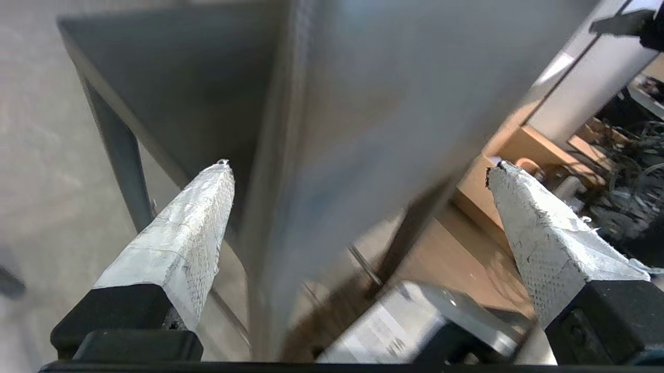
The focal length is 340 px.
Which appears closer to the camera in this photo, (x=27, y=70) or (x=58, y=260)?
(x=58, y=260)

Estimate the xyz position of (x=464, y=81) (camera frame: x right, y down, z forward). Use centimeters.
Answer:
(8.3, -7.0, 21.3)

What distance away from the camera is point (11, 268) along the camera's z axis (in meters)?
0.717

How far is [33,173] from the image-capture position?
0.867m

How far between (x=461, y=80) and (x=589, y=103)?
108.4 cm

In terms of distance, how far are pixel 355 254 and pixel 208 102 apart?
69.4cm

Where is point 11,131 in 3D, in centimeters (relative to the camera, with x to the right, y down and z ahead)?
(-89.8, -16.4, 92.8)

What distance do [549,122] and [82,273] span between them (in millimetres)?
1405

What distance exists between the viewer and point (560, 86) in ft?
3.509

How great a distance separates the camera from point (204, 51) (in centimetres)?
41.8

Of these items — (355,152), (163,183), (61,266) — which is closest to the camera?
(355,152)

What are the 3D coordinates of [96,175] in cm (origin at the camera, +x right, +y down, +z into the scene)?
(-64.9, -4.2, 91.4)

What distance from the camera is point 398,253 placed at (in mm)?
672

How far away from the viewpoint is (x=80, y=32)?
1.258 ft

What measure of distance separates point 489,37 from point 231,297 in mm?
773

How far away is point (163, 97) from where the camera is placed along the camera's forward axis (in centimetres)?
35.1

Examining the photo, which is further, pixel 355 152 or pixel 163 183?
pixel 163 183

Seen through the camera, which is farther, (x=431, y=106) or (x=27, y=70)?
(x=27, y=70)

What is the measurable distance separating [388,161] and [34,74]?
1369 mm

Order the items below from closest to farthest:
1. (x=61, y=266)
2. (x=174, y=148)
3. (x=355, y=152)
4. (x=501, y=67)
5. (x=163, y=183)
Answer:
1. (x=355, y=152)
2. (x=501, y=67)
3. (x=174, y=148)
4. (x=61, y=266)
5. (x=163, y=183)

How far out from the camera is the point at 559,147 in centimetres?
109.5

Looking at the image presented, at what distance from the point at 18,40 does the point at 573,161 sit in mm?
1877

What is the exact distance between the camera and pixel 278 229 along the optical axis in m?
0.196
